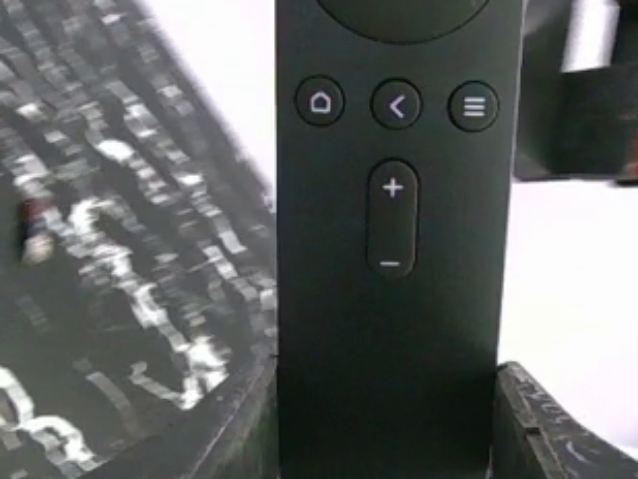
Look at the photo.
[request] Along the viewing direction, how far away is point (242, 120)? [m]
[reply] around 0.745 metres
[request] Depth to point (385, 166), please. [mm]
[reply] around 129 millimetres
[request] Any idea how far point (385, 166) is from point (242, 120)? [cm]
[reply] around 62.8 centimetres
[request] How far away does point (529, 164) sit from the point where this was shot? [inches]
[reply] around 13.2 inches
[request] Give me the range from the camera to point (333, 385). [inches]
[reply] around 5.5 inches
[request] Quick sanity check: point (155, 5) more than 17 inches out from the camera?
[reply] yes
